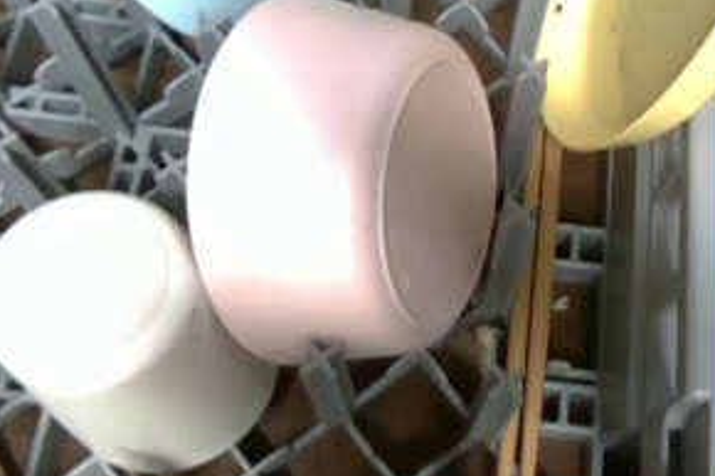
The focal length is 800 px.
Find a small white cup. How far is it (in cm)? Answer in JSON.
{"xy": [104, 331], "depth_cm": 20.6}
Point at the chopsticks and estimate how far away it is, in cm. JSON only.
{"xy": [526, 344], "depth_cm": 30.9}
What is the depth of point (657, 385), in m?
0.252
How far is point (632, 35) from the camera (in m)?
0.302
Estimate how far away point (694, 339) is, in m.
0.230
